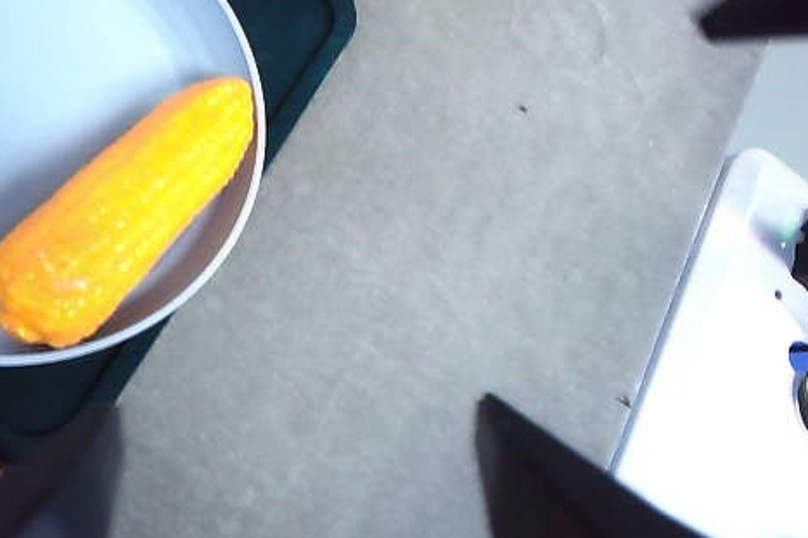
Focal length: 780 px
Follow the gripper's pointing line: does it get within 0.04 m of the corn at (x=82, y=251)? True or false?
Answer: False.
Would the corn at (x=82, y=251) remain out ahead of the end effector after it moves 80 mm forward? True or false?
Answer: True.
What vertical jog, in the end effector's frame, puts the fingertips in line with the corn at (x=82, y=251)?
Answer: 0.036 m down.
